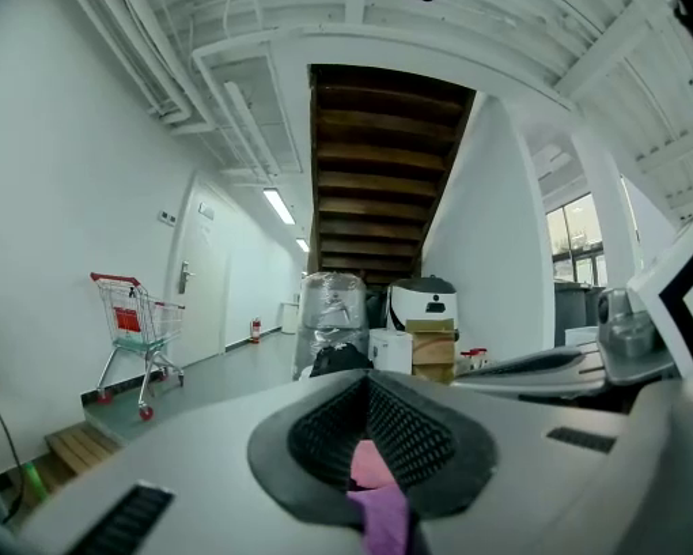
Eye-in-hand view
<question>Compute the depth of point (231, 256) in camera coordinates.</question>
<answer>roughly 2.86 m</answer>
<question>How far from the camera would you say point (227, 226) is?</question>
<answer>roughly 2.67 m</answer>
<question>what depth is point (272, 305) at</question>
<answer>roughly 4.52 m</answer>
<question>How far does the camera sit from point (389, 272)?</question>
<answer>roughly 2.73 m</answer>
<question>Tell me the distance from the viewpoint to point (219, 219).</question>
<answer>roughly 2.46 m</answer>
